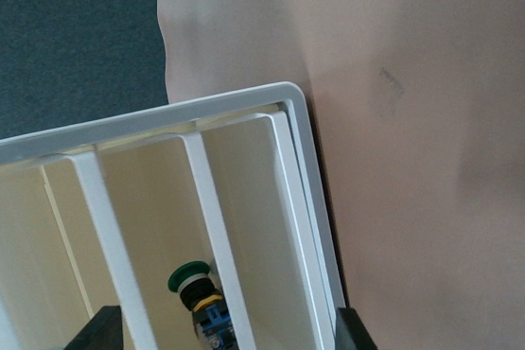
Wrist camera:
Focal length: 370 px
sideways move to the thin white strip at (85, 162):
left 8.5 centimeters
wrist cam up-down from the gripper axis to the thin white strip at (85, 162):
up 7.4 centimeters
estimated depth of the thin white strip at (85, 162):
21.0 centimeters
